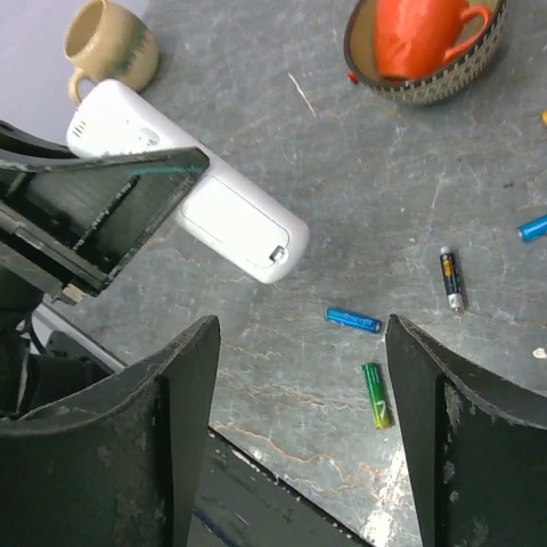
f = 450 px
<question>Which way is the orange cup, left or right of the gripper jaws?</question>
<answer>right</answer>
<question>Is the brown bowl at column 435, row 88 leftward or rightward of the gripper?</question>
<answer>right</answer>
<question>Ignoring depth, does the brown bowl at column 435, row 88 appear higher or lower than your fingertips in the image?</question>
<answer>higher</answer>
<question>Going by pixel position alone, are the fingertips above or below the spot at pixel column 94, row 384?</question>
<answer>above</answer>
